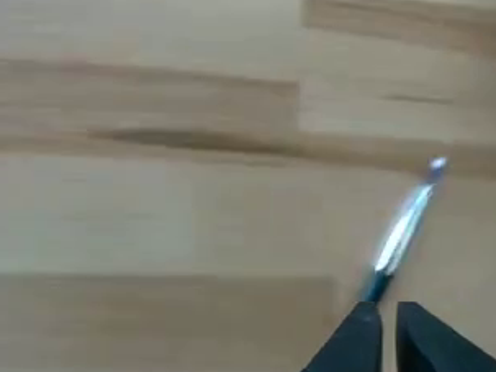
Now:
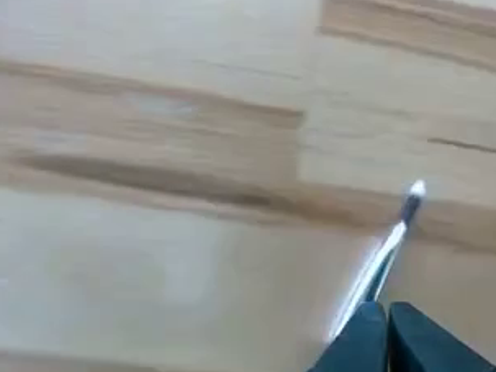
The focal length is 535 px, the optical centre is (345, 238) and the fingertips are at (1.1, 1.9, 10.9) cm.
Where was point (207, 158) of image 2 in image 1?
[232, 121]
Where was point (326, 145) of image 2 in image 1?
[316, 106]
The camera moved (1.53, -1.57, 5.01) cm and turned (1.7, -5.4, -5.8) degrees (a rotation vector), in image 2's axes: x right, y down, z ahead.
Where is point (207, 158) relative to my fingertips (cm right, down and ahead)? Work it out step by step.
Same point in image 1: (232, 121)
Lens distortion: small
Without the rotation = (232, 121) rotated by (-1.7, 5.4, 5.8) degrees = (296, 131)
Disparity in x = 296 - 207 = 89 px
Pixels from centre = 296 - 345 = -49 px
Depth = (focal length * move right - pixels from centre * move ahead) / disparity = (535 * 1.53 - (-49) * 5.01) / 89 = (818.55 - (-245.49)) / 89 = 1064.04 / 89 = 12.0 cm
Right of the camera = (x - centre x) * depth / focal length = (207 - 345) * 12.0 / 535 = -3.1 cm
Down from the camera = (y - centre y) * depth / focal length = (158 - 238) * 12.0 / 535 = -1.8 cm
Offset = (right, down, depth) - fingertips = (-3.1, -1.8, 12.0) - (1.1, 1.9, 10.9) = (-4.2, -3.7, 1.1) cm
Between the fingers? no
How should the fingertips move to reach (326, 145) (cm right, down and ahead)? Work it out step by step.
Same point in image 1: (316, 106)
Lens distortion: small
Without the rotation = (316, 106) rotated by (-1.7, 5.4, 5.8) degrees = (379, 123)
Disparity in x = 379 - 326 = 53 px
Pixels from centre = 379 - 345 = 34 px
Depth = (focal length * move right - pixels from centre * move ahead) / disparity = (535 * 1.53 - 34 * 5.01) / 53 = (818.55 - 170.34) / 53 = 648.21 / 53 = 12.2 cm
Right of the camera = (x - centre x) * depth / focal length = (326 - 345) * 12.2 / 535 = -0.4 cm
Down from the camera = (y - centre y) * depth / focal length = (145 - 238) * 12.2 / 535 = -2.1 cm
Offset = (right, down, depth) - fingertips = (-0.4, -2.1, 12.2) - (1.1, 1.9, 10.9) = (-1.5, -4.0, 1.3) cm
Between the fingers? no
